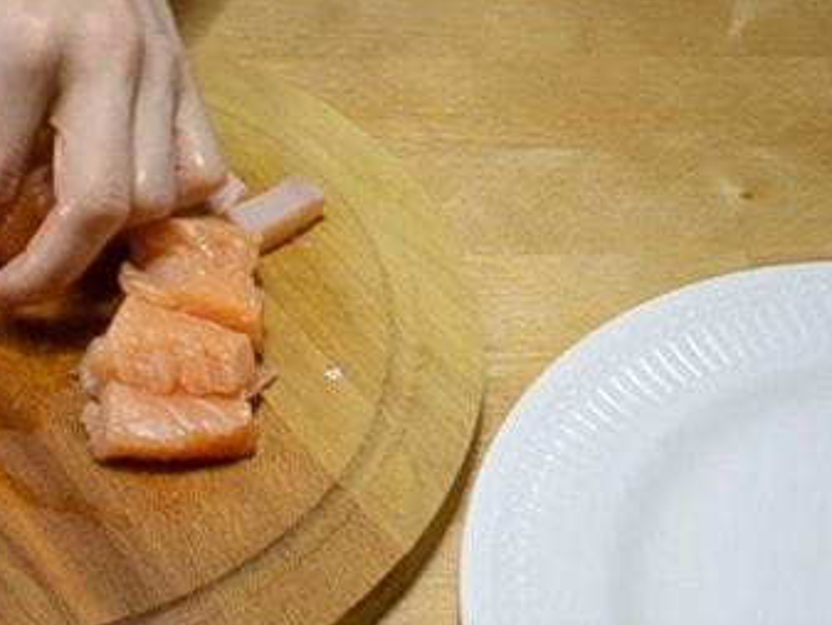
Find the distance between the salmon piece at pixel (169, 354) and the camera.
about 74.4 centimetres
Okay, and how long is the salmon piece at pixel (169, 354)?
about 5.1 centimetres
